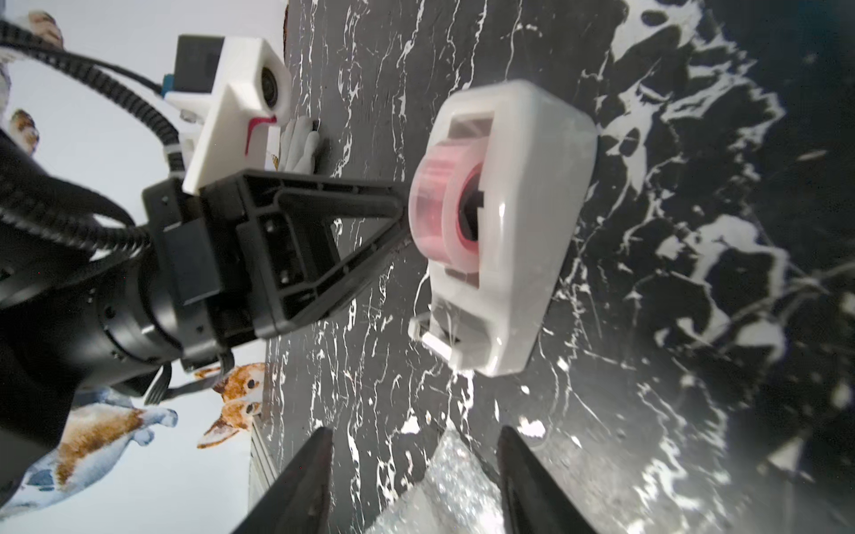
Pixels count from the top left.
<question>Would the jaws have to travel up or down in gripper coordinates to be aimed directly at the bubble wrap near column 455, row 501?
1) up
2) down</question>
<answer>2</answer>
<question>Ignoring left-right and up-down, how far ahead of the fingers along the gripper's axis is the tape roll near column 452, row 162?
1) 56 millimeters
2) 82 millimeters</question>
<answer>1</answer>
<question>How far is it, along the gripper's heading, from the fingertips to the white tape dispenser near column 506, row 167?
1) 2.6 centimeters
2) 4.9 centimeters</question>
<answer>2</answer>
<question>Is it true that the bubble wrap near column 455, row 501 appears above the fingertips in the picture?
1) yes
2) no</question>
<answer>2</answer>
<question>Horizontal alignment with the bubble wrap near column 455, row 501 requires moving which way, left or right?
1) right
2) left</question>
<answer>1</answer>
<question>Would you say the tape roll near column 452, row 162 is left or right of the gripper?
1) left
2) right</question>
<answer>2</answer>
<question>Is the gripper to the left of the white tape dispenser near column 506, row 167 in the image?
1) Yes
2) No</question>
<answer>1</answer>
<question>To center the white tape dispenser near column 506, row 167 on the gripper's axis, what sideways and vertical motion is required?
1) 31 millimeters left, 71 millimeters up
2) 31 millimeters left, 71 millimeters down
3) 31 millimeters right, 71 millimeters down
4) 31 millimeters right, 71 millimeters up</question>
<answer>4</answer>
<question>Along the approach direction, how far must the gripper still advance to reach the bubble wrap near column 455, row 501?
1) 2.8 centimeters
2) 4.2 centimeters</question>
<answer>2</answer>
